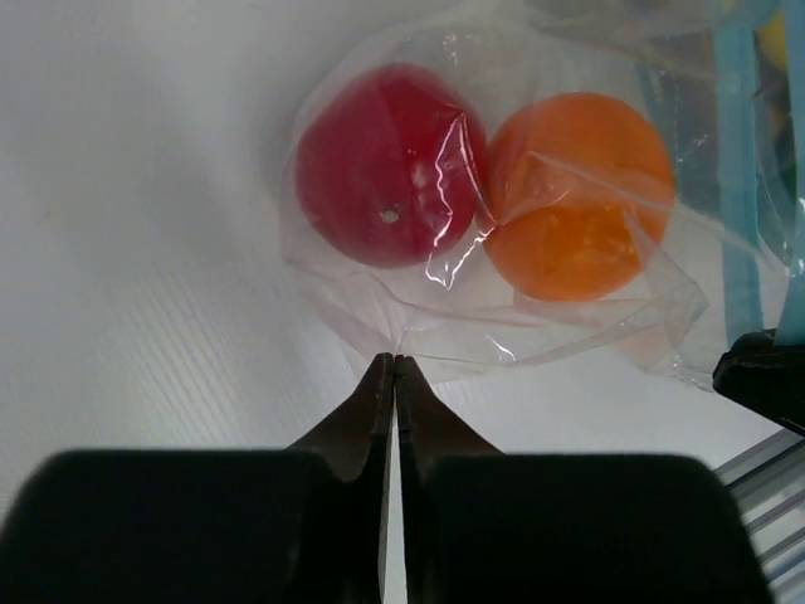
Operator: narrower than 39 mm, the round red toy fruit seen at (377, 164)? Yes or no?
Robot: No.
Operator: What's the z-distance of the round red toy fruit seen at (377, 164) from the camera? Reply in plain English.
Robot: Maybe 167 mm.
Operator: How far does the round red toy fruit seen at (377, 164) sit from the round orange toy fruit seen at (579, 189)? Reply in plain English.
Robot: roughly 76 mm
